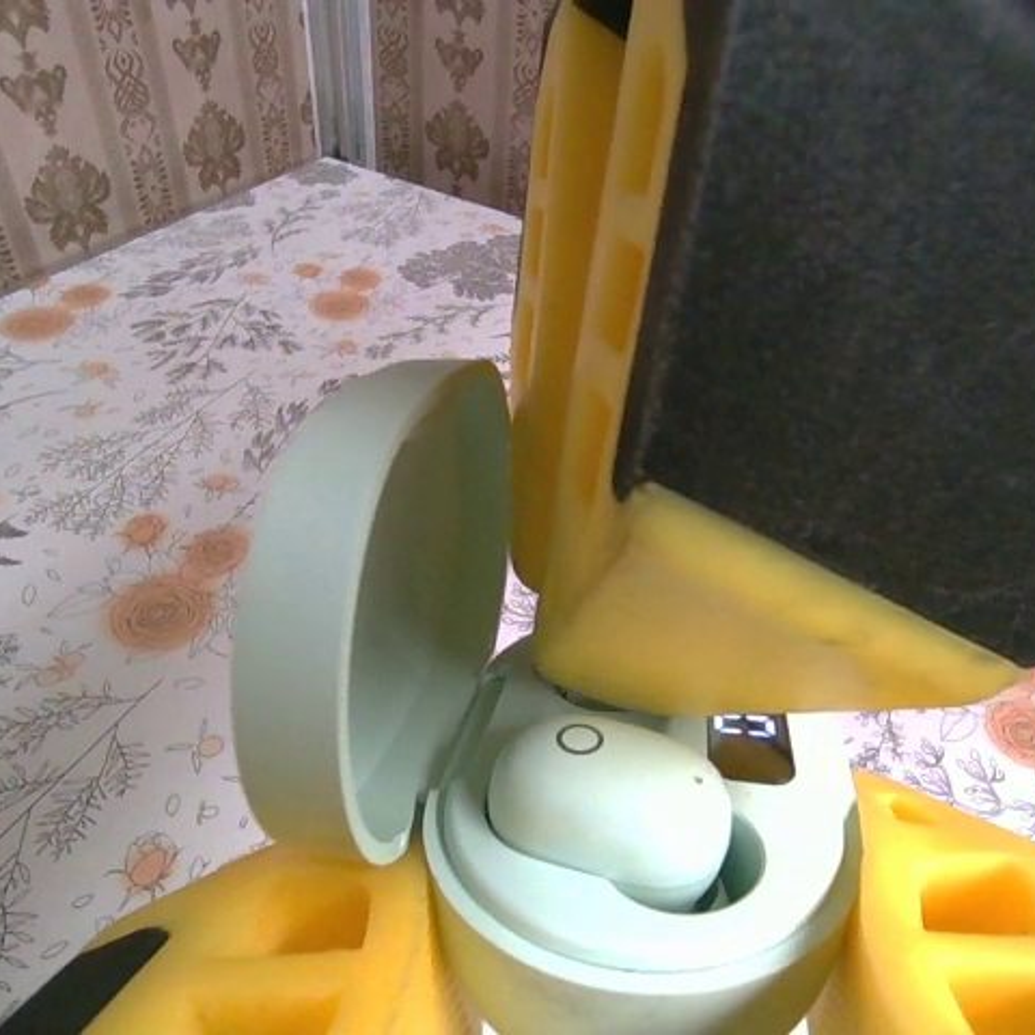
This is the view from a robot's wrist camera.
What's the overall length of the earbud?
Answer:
0.8 inches
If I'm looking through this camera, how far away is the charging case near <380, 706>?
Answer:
3.0 inches
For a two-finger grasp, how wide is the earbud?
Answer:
0.5 inches
